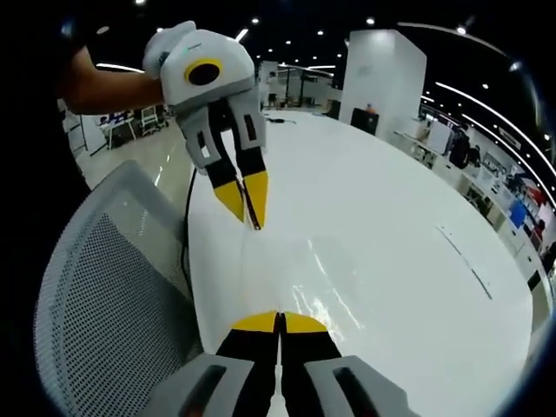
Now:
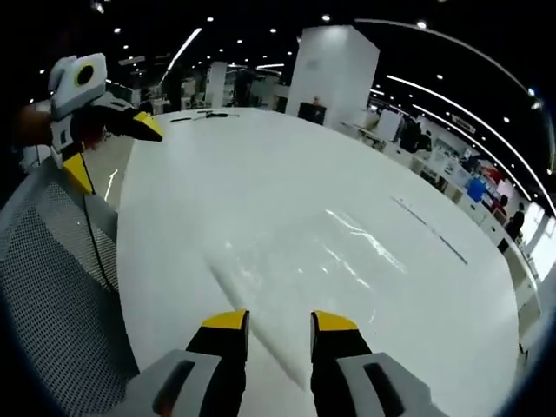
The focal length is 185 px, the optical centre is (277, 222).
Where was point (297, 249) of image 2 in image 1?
[343, 266]
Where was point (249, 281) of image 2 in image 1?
[303, 287]
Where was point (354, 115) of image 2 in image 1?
[405, 125]
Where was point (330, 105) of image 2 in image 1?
[382, 113]
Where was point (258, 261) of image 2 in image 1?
[311, 272]
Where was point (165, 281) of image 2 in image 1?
[235, 281]
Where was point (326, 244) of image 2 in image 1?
[367, 263]
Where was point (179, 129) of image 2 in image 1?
hidden
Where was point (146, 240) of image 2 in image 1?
[218, 244]
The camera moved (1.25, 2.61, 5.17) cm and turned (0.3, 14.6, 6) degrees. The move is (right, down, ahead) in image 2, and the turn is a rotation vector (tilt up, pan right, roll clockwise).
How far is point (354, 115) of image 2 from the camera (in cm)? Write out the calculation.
Match in image 1: (405, 125)
Lens distortion: too large to triangulate
Depth by eye ≈ 204.8 cm
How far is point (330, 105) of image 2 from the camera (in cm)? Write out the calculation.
Match in image 1: (382, 113)
Lens distortion: too large to triangulate
Depth by eye ≈ 208.5 cm
